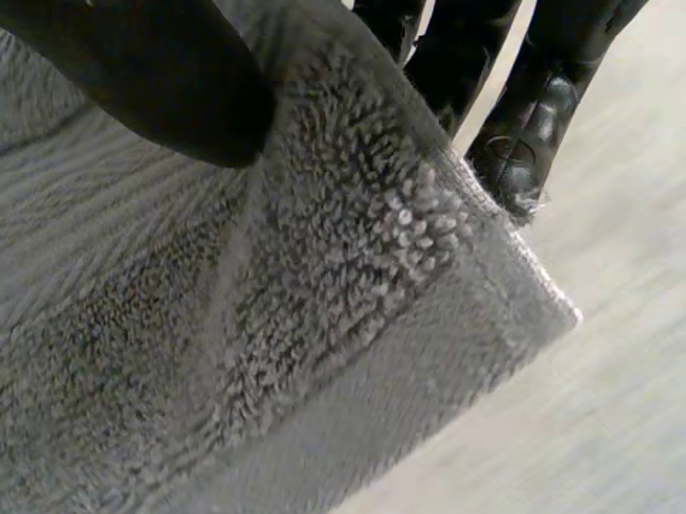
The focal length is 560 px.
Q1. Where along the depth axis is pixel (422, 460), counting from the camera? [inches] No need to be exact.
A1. about 21 in

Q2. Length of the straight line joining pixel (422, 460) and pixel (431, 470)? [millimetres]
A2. about 12 mm

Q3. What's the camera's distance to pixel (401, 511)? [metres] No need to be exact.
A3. about 0.53 m

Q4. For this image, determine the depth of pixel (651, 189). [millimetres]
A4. about 524 mm

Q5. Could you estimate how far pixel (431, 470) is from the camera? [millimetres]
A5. about 525 mm

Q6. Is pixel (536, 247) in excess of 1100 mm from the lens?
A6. no

